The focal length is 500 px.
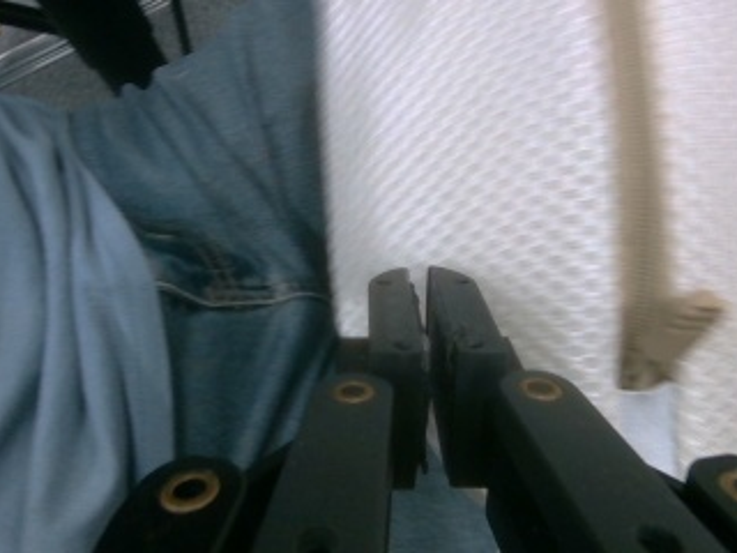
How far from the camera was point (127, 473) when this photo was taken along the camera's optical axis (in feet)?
0.582

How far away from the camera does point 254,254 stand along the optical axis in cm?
23.8

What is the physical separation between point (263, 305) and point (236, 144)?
8.3 cm

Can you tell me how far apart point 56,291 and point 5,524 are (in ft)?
0.261

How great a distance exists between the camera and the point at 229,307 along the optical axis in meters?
0.219

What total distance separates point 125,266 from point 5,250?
0.044 m

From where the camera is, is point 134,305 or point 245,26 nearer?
point 134,305

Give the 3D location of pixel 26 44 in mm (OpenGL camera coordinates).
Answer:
(-855, 579, -1246)

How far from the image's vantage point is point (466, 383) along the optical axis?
0.248 feet

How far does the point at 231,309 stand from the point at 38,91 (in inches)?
52.21

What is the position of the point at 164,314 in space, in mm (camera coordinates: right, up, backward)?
(-81, -15, -199)

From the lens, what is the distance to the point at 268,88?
0.252m

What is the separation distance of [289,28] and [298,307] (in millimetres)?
144

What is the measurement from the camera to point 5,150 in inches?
8.00

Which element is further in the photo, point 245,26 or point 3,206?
point 245,26

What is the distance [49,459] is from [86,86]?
4.165 feet

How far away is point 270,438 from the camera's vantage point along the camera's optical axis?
0.669 feet

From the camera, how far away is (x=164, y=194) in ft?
0.756

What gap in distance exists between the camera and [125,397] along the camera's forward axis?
7.17 inches

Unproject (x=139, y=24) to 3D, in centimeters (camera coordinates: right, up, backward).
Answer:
(-18.2, 20.1, -39.6)
